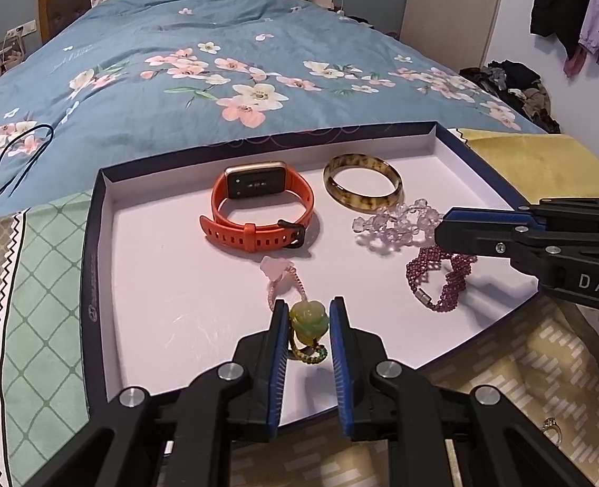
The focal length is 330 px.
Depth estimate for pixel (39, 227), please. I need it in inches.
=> 7.4 inches
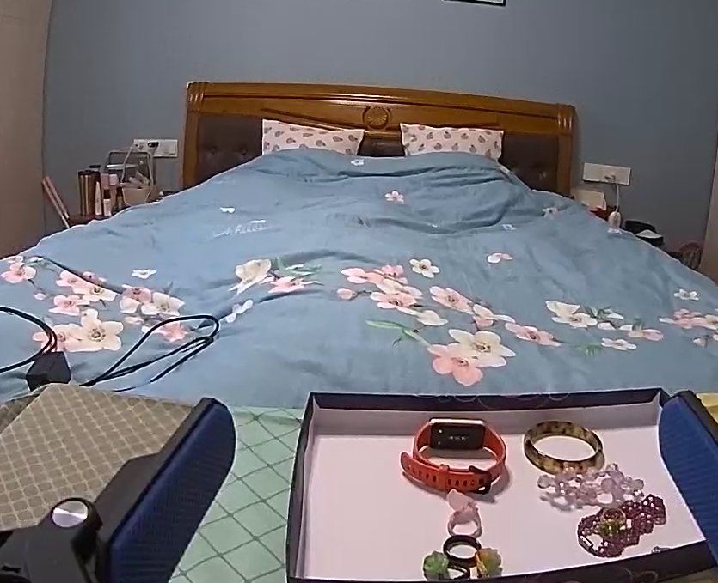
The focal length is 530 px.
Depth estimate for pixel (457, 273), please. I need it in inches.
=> 42.0 inches
